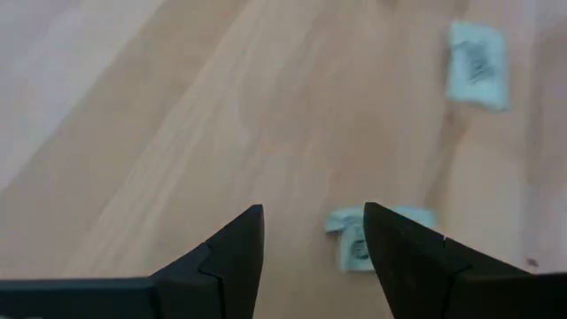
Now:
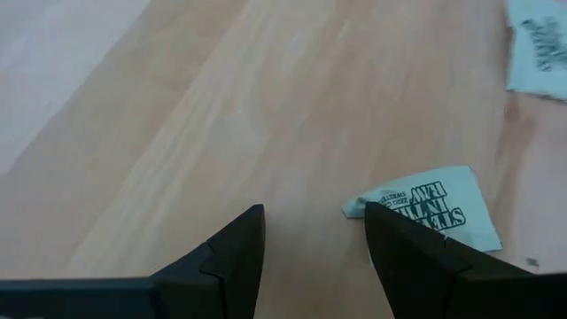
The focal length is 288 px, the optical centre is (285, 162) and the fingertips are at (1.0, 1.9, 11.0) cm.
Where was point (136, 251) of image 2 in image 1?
[133, 250]
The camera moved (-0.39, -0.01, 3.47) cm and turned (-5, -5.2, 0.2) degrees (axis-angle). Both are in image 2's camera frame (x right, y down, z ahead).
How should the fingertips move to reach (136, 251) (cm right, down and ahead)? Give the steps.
Same point in image 1: (133, 250)
Lens distortion: small
Without the rotation = (133, 250) rotated by (5, 5.2, -0.2) degrees = (168, 221)
Shift in x = 168 - 136 = 32 px
Pixels from centre = 168 - 285 = -117 px
Depth = (focal length * move right - pixels from centre * move ahead) / shift = (288 * (-0.39) - (-117) * 3.47) / 32 = (-112.32 - (-405.99)) / 32 = 293.67 / 32 = 9.2 cm
Right of the camera = (x - centre x) * depth / focal length = (136 - 285) * 9.2 / 288 = -4.8 cm
Down from the camera = (y - centre y) * depth / focal length = (251 - 162) * 9.2 / 288 = 2.8 cm
Offset = (right, down, depth) - fingertips = (-4.8, 2.8, 9.2) - (1.0, 1.9, 11.0) = (-5.8, 0.9, -1.8) cm
Between the fingers? no
